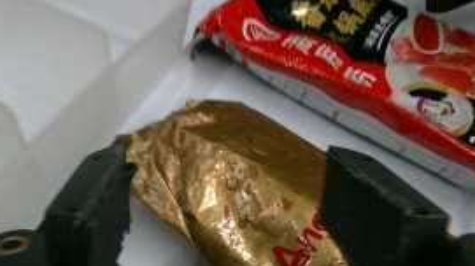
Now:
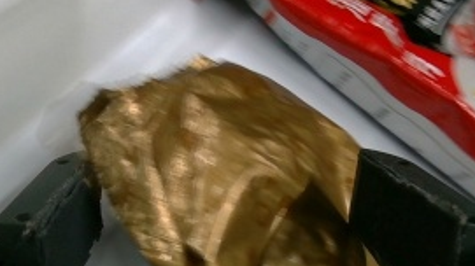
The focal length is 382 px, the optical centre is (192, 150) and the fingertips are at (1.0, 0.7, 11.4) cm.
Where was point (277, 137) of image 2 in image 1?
[236, 139]
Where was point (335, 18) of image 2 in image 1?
[287, 56]
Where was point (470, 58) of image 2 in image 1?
[401, 63]
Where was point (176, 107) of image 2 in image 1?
[167, 138]
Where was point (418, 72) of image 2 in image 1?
[351, 83]
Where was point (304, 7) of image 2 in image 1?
[263, 53]
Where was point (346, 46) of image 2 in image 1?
[297, 74]
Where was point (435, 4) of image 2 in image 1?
[376, 26]
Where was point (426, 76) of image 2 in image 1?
[359, 85]
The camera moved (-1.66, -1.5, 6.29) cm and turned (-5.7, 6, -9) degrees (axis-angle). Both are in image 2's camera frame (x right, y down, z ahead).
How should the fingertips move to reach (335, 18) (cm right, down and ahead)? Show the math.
In image 1: (287, 56)
Lens distortion: small
Without the rotation = (287, 56) rotated by (5.7, -6, 9) degrees = (264, 31)
Disparity in x = 264 − 335 = -71 px
Pixels from centre = 264 − 192 = 72 px
Depth = (focal length × move right − pixels from centre × move ahead) / disparity = (382 × (-1.66) − 72 × 6.29) / (-71) = (-634.12 − 452.88) / (-71) = -1087 / (-71) = 15.3 cm
Right of the camera = (x − centre x) × depth / focal length = (335 − 192) × 15.3 / 382 = 5.7 cm
Down from the camera = (y − centre y) × depth / focal length = (18 − 150) × 15.3 / 382 = -5.3 cm
From the fingertips = (right, down, depth) − fingertips = (5.7, -5.3, 15.3) − (1.0, 0.7, 11.4) = (4.7, -6.0, 3.9) cm
Between the fingers? no
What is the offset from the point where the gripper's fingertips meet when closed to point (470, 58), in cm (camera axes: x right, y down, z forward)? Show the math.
In image 1: (401, 63)
Lens distortion: small
Without the rotation = (401, 63) rotated by (5.7, -6, 9) degrees = (369, 58)
Disparity in x = 369 − 470 = -101 px
Pixels from centre = 369 − 192 = 177 px
Depth = (focal length × move right − pixels from centre × move ahead) / disparity = (382 × (-1.66) − 177 × 6.29) / (-101) = (-634.12 − 1113.33) / (-101) = -1747.45 / (-101) = 17.3 cm
Right of the camera ≈ 12.8 cm
Down from the camera ≈ -4.2 cm
From the fingertips = (right, down, depth) − fingertips = (12.8, -4.2, 17.3) − (1.0, 0.7, 11.4) = (11.8, -4.9, 5.9) cm
Between the fingers? no
